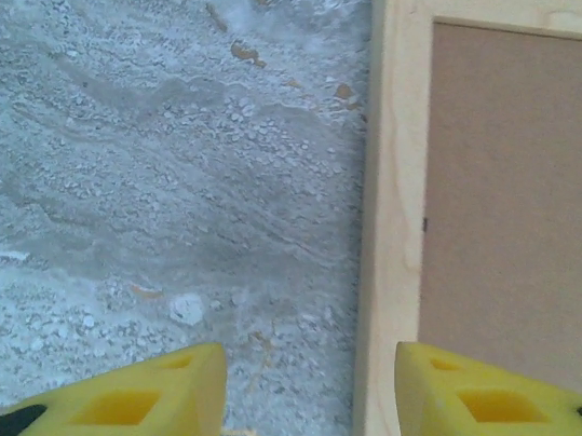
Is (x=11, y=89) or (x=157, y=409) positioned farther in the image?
(x=11, y=89)

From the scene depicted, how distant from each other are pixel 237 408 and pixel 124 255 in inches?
2.36

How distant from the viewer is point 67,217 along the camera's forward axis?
5.08 inches

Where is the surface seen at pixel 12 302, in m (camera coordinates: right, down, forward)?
(-0.083, 0.025, 0.128)

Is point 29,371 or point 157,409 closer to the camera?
point 157,409

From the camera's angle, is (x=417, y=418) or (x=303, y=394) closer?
(x=417, y=418)

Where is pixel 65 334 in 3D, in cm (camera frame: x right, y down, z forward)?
(-6.8, 3.5, 13.0)

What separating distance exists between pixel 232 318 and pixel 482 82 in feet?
0.37

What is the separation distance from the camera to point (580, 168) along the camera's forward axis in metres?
0.15

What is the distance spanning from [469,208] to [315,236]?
5.4 centimetres

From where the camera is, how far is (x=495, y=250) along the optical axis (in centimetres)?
14.4

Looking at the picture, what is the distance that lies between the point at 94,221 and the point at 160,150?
0.096ft

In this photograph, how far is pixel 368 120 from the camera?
0.14 meters

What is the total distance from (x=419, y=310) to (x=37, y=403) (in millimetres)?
111

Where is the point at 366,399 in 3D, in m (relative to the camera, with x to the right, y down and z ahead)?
(0.024, 0.058, 0.135)

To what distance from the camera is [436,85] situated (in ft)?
0.45

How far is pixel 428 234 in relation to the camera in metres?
0.14

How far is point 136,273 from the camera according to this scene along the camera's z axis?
132 mm

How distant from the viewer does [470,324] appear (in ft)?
0.47

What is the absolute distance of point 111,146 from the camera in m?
0.13

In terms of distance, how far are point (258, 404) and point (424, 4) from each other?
5.39 inches
